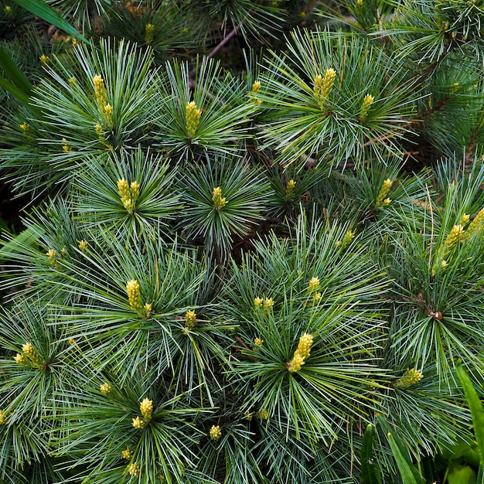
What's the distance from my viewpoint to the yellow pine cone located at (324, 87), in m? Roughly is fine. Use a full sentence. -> The yellow pine cone located at (324, 87) is at a depth of 0.69 meters.
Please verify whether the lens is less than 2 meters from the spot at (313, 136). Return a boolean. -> True
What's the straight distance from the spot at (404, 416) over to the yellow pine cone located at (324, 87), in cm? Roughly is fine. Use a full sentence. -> The distance from the spot at (404, 416) to the yellow pine cone located at (324, 87) is 31 centimeters.
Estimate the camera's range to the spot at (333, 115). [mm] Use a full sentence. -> The spot at (333, 115) lies at roughly 710 millimeters from the camera.
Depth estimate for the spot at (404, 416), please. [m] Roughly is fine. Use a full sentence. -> The distance from the camera to the spot at (404, 416) is 0.70 meters.
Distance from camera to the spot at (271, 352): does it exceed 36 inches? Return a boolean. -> False
